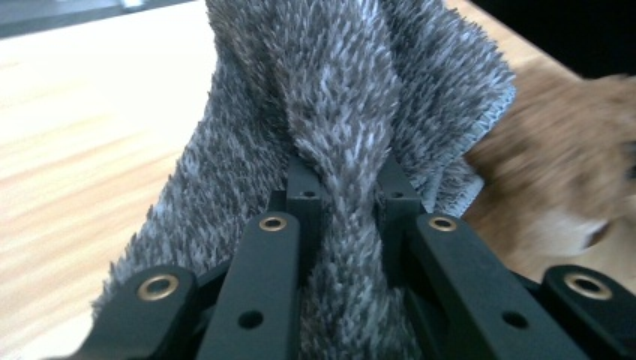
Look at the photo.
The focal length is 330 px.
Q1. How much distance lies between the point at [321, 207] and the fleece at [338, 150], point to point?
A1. around 17 millimeters

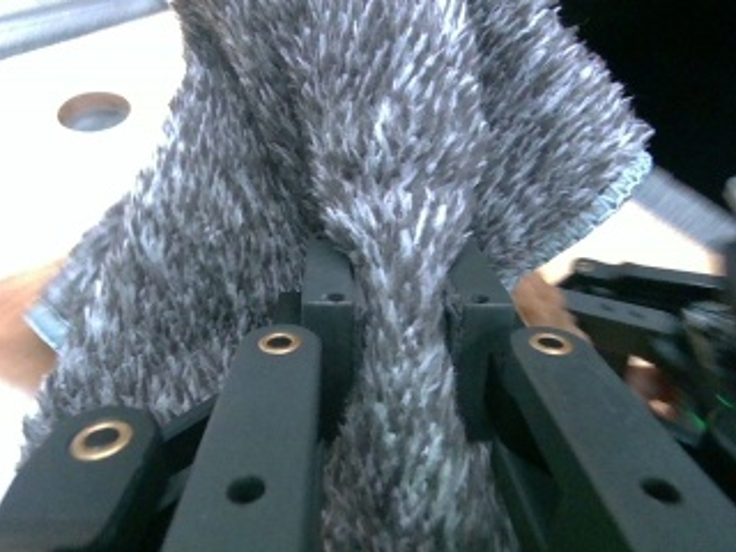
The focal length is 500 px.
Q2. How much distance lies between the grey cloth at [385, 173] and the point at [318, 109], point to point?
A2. around 18 millimeters

